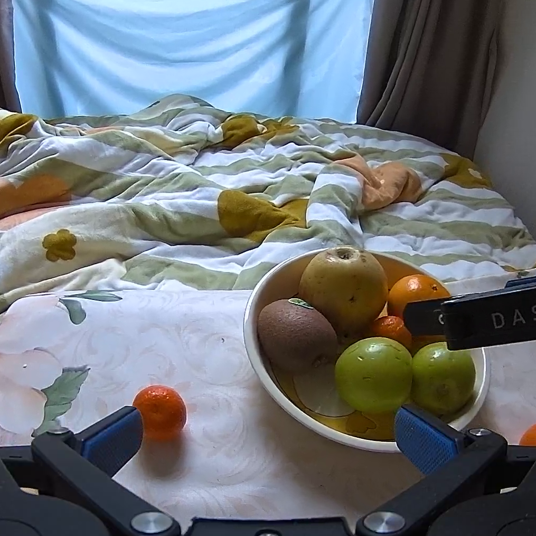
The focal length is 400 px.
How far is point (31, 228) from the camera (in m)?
0.622
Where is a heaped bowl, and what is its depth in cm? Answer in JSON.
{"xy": [283, 281], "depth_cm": 33.4}
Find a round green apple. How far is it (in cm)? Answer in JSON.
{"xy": [374, 369], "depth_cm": 24.7}
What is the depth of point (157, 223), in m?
0.682
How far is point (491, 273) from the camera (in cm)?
62.2
